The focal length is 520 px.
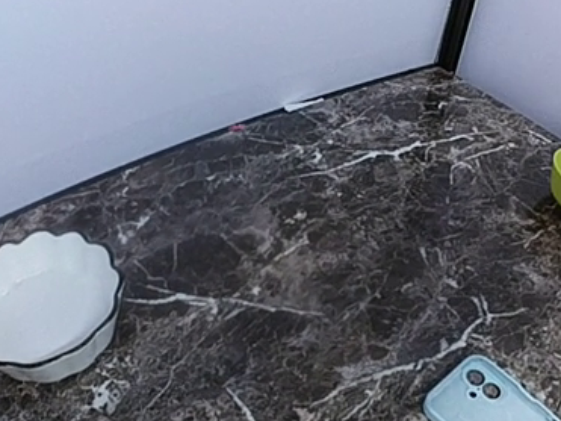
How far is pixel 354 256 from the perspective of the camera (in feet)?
1.596

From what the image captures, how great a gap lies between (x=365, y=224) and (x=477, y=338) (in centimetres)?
16.3

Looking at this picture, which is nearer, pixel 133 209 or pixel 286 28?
pixel 133 209

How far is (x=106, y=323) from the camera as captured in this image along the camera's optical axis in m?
0.358

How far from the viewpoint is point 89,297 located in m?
0.406

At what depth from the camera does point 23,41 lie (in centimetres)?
44.3

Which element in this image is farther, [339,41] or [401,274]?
[339,41]

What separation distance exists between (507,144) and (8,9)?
0.629 meters

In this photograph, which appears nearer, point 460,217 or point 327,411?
point 327,411

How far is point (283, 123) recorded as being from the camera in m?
0.658

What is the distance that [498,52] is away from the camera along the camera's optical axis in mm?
826

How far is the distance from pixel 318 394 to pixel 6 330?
0.849 feet

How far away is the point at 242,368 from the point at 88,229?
21.8cm

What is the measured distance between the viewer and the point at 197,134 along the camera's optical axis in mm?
650

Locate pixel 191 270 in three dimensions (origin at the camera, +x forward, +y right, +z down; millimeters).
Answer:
(461, -80, 53)

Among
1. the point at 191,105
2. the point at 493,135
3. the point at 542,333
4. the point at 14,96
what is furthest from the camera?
the point at 493,135

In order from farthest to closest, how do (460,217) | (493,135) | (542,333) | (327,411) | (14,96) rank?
1. (493,135)
2. (460,217)
3. (14,96)
4. (542,333)
5. (327,411)

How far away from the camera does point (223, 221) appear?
51.2cm

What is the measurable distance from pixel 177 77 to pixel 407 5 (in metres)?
0.401

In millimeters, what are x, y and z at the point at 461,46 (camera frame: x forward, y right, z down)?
(882, 327, -306)

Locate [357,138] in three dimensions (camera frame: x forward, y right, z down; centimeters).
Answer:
(64.4, 9.6, -9.1)

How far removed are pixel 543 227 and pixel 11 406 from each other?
0.561m

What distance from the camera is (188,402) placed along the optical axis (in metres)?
0.361
